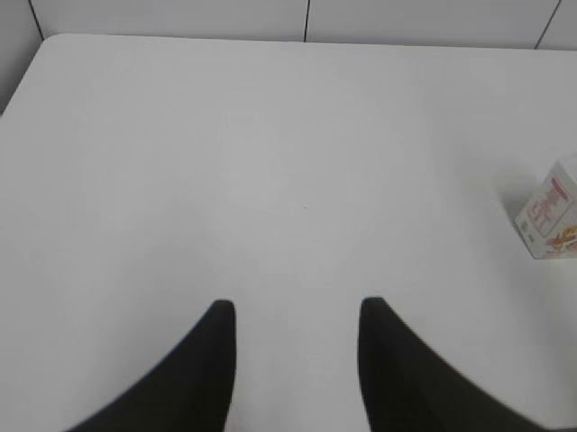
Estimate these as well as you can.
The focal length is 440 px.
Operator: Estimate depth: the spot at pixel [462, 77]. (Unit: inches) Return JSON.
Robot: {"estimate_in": 26.6}
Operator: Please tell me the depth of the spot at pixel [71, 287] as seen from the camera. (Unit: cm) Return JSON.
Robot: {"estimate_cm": 39.5}
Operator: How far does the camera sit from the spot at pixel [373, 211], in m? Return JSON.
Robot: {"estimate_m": 0.482}
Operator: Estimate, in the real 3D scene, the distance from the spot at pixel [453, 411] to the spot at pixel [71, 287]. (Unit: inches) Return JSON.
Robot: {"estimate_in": 15.4}
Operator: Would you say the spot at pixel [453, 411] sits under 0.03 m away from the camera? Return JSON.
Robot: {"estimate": false}
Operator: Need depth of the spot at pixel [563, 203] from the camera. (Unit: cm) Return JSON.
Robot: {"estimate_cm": 42.1}
